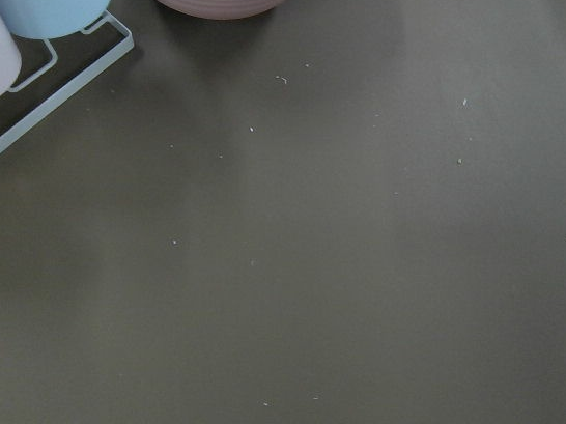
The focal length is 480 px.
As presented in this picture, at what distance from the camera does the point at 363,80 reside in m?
0.42

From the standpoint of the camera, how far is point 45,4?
0.941 ft

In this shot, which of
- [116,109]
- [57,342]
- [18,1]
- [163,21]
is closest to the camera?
[18,1]

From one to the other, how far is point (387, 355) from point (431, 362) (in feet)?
0.12

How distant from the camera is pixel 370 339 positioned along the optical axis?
359 millimetres

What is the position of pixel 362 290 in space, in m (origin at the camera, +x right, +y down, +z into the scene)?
(0.061, 0.061, 0.369)

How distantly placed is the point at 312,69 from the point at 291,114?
4.8 cm

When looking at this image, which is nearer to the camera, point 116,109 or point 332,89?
point 116,109

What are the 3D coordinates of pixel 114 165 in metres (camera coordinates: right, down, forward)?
(-0.128, -0.036, 0.372)

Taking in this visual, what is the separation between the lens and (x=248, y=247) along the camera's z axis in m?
0.37

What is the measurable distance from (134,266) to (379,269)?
185 millimetres

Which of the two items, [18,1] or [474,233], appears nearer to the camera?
[18,1]

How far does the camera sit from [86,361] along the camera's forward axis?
33.0 cm

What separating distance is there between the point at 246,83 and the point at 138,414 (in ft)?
0.87

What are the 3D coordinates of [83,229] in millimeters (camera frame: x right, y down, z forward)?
(-145, 13, 355)

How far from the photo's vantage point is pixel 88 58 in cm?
39.3

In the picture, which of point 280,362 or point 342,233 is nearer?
point 280,362

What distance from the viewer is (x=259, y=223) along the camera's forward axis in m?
0.37

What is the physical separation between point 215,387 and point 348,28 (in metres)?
0.32

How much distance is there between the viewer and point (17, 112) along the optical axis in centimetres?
37.3

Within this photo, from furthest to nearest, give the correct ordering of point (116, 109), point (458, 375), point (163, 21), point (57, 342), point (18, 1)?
1. point (163, 21)
2. point (116, 109)
3. point (458, 375)
4. point (57, 342)
5. point (18, 1)

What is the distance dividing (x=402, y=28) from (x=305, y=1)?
0.09 meters

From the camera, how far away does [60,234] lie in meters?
0.35
